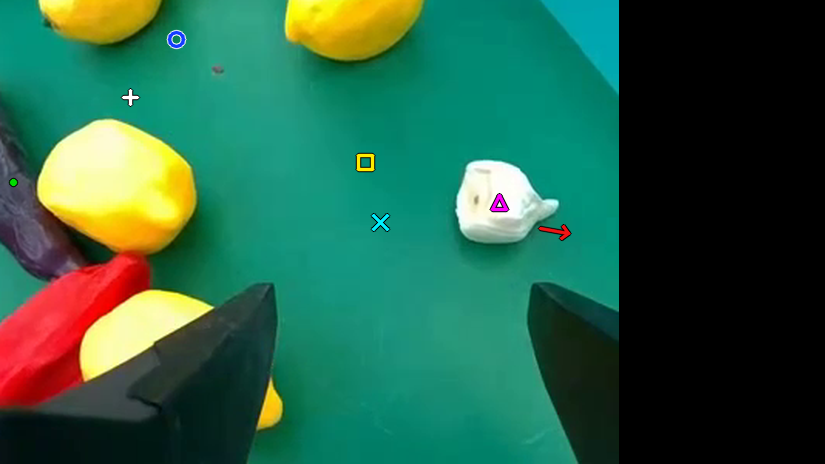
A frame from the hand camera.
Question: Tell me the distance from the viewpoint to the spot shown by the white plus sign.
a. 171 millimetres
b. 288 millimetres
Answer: b

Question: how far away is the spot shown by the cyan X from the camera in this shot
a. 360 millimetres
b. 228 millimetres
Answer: b

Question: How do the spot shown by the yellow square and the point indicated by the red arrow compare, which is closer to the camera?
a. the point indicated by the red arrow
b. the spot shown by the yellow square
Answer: a

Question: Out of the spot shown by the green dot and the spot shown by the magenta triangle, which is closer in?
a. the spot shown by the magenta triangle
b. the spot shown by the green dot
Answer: a

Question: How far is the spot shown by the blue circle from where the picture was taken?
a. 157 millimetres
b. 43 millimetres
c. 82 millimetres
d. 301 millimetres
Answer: d

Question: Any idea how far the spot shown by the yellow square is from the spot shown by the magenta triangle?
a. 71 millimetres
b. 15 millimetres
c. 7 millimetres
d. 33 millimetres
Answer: a

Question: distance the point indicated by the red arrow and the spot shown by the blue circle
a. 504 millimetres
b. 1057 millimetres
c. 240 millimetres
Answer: c

